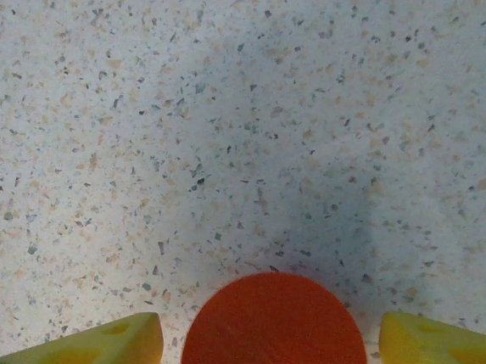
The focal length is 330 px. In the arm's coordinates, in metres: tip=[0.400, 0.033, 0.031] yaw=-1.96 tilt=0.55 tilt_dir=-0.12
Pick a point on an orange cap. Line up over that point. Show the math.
Orange cap: at (273, 338)
Spot straight below the gripper: (270, 330)
Gap right in the image ≈ 0.002 m
Gap up in the image ≈ 0.000 m
Image right, in the arm's axes = (cos(yaw), sin(yaw)) = (cos(-1.96), sin(-1.96)) = (-0.379, -0.925)
Image up, in the arm's axes = (-sin(yaw), cos(yaw)) = (0.925, -0.379)
Move = gap right × image right + gap up × image up = 0.002 × (-0.379, -0.925) + 0.000 × (0.925, -0.379) = (-0.001, -0.002) m
New position = tip + move = (0.400, 0.033) + (-0.001, -0.002) = (0.399, 0.031) m
Length of the move = √((-0.001)² + (-0.002)²) = 0.002 m
Lined up before moving (within 0.02 m)? 0.002 < 0.02, so yes
